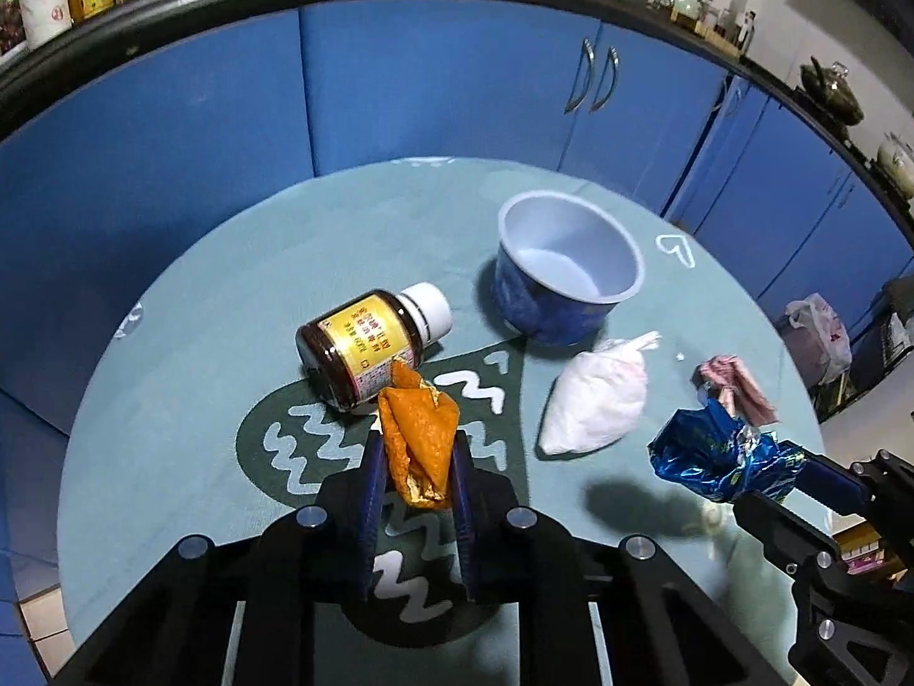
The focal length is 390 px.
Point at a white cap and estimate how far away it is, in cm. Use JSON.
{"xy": [423, 299], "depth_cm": 18.2}
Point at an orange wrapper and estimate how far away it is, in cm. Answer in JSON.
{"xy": [419, 418], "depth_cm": 11.3}
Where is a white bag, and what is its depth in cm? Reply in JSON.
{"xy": [598, 395], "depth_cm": 17.3}
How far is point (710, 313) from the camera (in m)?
0.24
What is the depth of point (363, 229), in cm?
25.7
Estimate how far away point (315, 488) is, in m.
0.17
